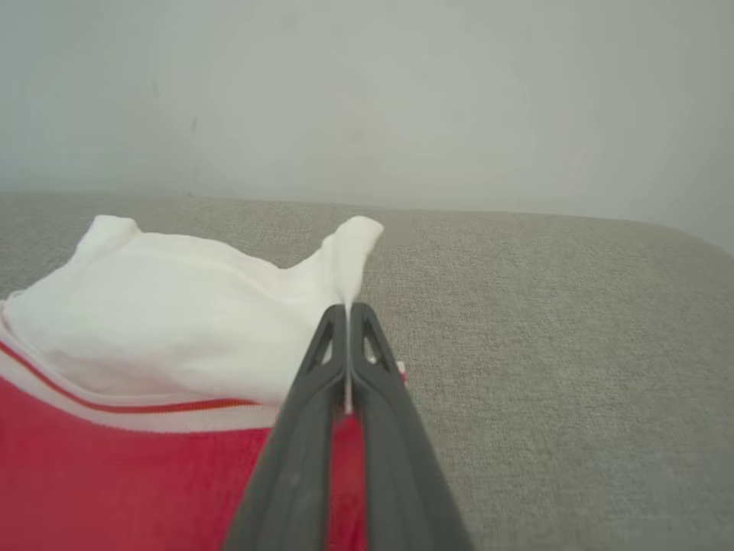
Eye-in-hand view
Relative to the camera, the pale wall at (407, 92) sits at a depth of 14.8 inches.
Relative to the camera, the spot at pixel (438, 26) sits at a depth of 13.3 inches.
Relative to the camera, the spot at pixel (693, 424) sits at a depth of 6.5 inches.
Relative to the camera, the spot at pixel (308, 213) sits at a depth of 10.9 inches.
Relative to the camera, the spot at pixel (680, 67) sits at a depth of 14.2 inches.
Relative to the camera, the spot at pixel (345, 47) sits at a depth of 13.7 inches.
